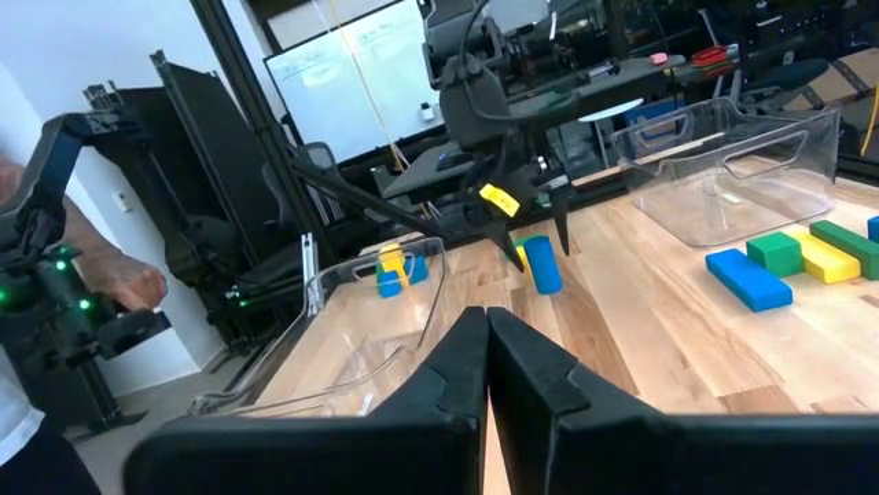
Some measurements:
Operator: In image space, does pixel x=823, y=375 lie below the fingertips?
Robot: yes
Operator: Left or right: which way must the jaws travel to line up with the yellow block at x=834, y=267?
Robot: right
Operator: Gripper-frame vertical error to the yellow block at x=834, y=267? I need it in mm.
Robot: down 85
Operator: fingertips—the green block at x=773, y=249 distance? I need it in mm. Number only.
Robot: 387
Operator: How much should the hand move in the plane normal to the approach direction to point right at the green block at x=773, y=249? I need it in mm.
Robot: right 271, down 81
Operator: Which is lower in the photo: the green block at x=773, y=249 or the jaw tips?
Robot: the jaw tips
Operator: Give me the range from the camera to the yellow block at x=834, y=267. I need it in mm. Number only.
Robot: 358
